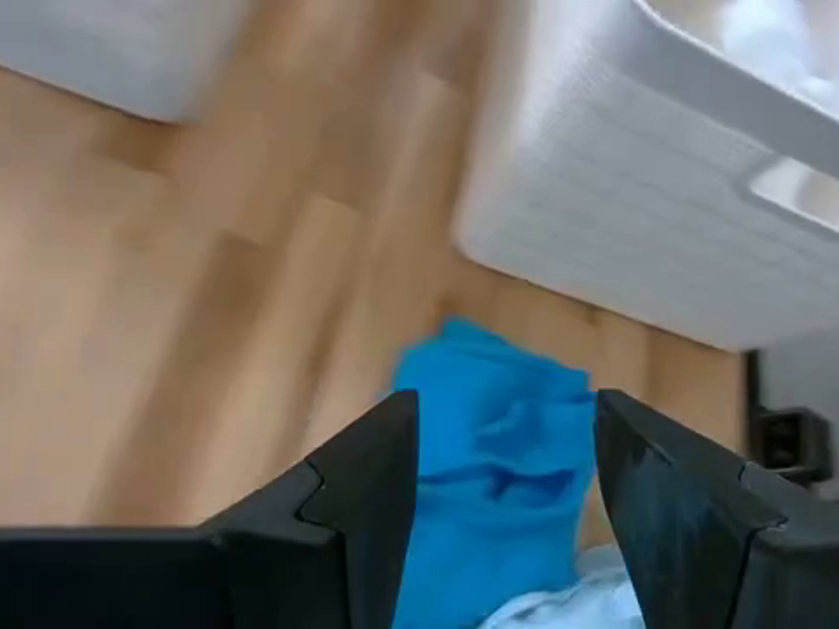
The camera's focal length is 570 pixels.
Viewed in portrait after a clockwise quarter-turn, does the cloth at pixel (595,600) lie toward the bottom or top? bottom
If this photo were flipped left-to-right, on which side would the cloth at pixel (595,600) appear, right or left? left
